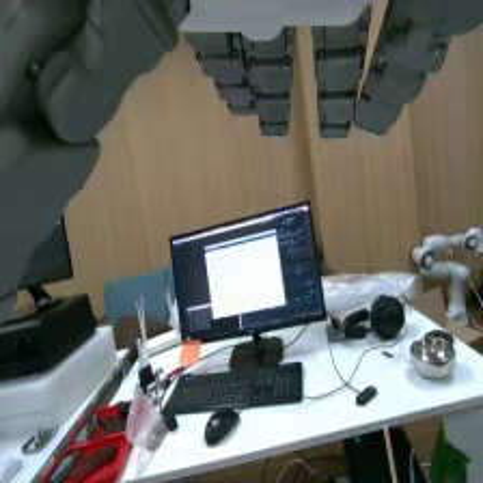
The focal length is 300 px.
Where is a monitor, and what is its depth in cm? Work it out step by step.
Pixel: (253, 274)
Endpoints: (176, 299), (320, 279)
Size in the image = √((320 − 176)² + (299 − 279)²) = 145 px
Physical size ≈ 53.8 cm
Depth = focal length × physical size ÷ size in the image = 300 × 53.8 ÷ 145 = 111.3 cm
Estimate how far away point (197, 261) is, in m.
1.123
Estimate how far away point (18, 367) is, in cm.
101.9
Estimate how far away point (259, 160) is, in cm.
273.2
